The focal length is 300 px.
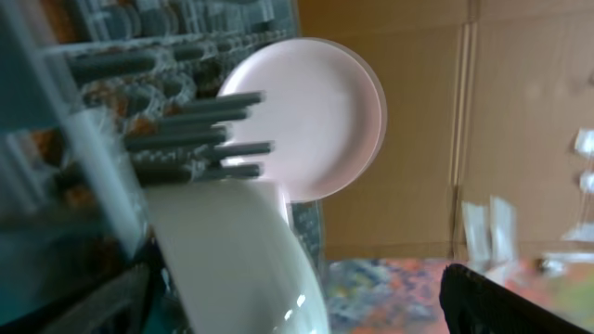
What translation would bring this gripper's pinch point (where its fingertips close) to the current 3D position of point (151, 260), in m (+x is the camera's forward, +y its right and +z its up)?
(0.004, -0.048, 0.003)

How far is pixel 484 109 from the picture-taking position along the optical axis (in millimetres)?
673

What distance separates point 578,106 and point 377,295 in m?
0.693

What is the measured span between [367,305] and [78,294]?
38.98 inches

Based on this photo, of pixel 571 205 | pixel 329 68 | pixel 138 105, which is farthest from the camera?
pixel 571 205

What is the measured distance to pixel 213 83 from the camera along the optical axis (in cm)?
30.4

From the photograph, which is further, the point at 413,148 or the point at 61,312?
the point at 413,148

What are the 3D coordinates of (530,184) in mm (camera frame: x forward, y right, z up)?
(720, 561, -38)

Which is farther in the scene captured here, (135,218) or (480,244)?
(480,244)

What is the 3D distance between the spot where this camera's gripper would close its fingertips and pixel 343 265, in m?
0.846

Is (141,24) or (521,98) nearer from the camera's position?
(141,24)

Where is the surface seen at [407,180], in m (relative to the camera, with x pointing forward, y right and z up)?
(0.759, 0.276, -0.031)

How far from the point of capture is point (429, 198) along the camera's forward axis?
2.519ft

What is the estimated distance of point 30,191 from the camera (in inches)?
3.64

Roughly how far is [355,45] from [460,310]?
663mm

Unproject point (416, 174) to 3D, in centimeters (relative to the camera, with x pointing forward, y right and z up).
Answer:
(75.1, 29.4, -1.6)

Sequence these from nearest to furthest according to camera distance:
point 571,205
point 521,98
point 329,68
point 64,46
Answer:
point 64,46, point 329,68, point 521,98, point 571,205

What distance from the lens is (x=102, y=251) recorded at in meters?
0.097

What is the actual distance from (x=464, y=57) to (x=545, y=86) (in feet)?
0.608

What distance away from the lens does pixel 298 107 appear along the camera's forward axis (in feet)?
1.088

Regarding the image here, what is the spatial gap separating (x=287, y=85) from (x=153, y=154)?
15.2cm

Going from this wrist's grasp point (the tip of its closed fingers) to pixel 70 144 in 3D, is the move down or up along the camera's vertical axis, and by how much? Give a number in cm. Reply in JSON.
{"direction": "up", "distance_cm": 4.0}

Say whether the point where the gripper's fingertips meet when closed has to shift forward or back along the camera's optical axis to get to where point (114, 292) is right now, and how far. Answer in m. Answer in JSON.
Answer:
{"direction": "back", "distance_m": 0.019}

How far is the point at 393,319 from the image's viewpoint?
94.0 cm

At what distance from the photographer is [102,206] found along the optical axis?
0.091 meters

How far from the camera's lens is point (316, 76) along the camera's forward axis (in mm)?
315

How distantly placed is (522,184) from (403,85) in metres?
0.381
